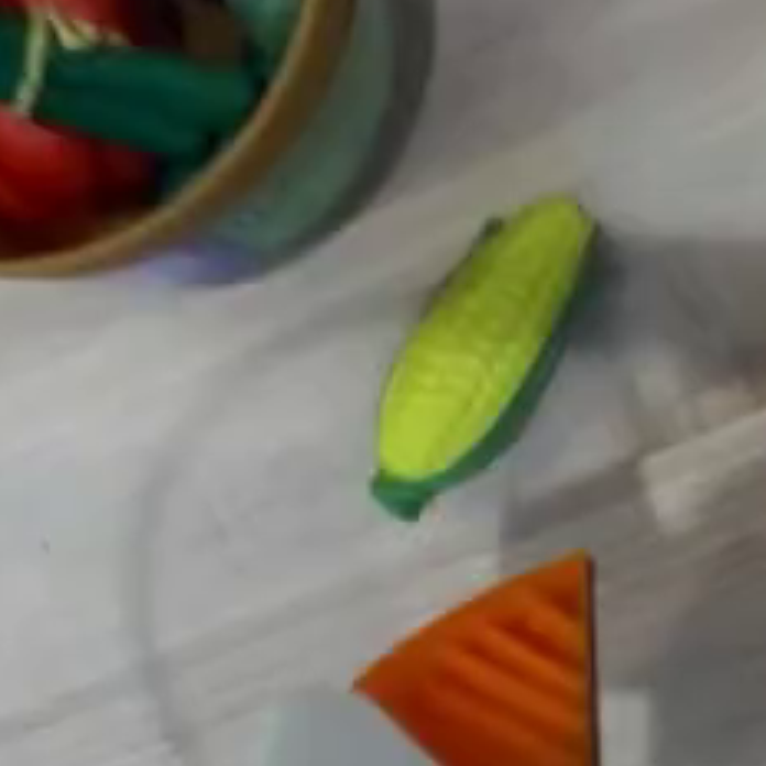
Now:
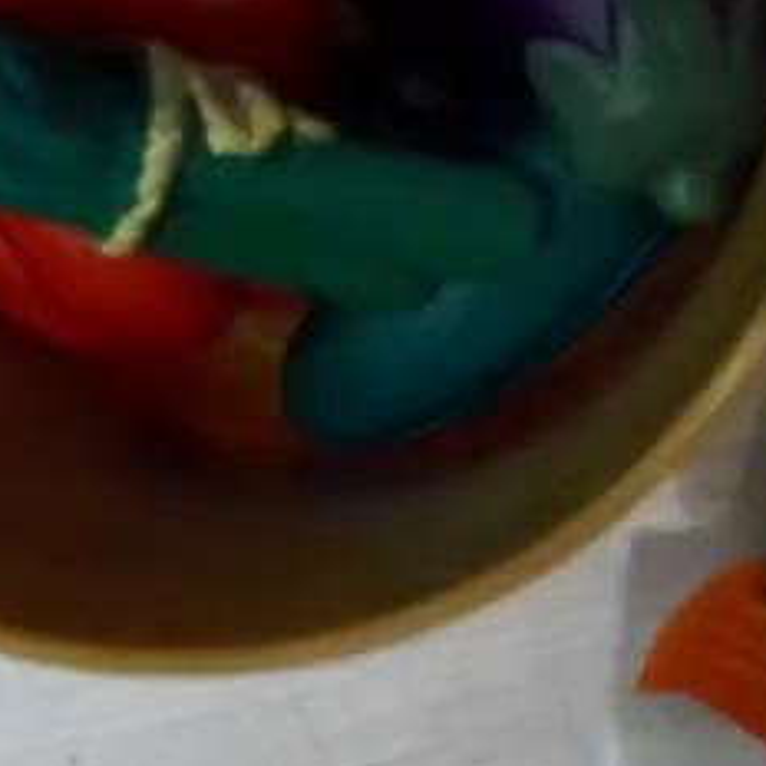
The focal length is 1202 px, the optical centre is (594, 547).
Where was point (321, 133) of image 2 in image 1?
[122, 40]
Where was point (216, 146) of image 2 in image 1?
[65, 45]
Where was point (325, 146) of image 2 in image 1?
[124, 46]
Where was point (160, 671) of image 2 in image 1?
[46, 268]
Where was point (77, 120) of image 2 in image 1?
out of view
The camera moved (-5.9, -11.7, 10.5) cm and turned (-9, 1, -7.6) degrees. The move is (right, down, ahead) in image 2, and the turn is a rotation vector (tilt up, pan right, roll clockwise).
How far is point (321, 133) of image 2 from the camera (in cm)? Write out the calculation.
Same point in image 1: (122, 40)
Lens distortion: small
With the camera's turn undone = (122, 40) rotated by (9, -1, 7.6) degrees = (146, -272)
Disparity in y = -272 - 133 = -405 px
Pixels from centre = -272 - 547 = -819 px
Depth = (focal length * move down - pixels from centre * move ahead) / disparity = (1202 * (-11.7) - (-819) * 10.5) / (-405) = (-14063.4 - (-8599.5)) / (-405) = -5463.9 / (-405) = 13.5 cm
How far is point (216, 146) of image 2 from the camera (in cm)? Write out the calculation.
Same point in image 1: (65, 45)
Lens distortion: small
With the camera's turn undone = (65, 45) rotated by (9, -1, 7.6) degrees = (82, -276)
Disparity in y = -276 - 146 = -422 px
Pixels from centre = -276 - 547 = -823 px
Depth = (focal length * move down - pixels from centre * move ahead) / disparity = (1202 * (-11.7) - (-823) * 10.5) / (-422) = (-14063.4 - (-8641.5)) / (-422) = -5421.9 / (-422) = 12.8 cm
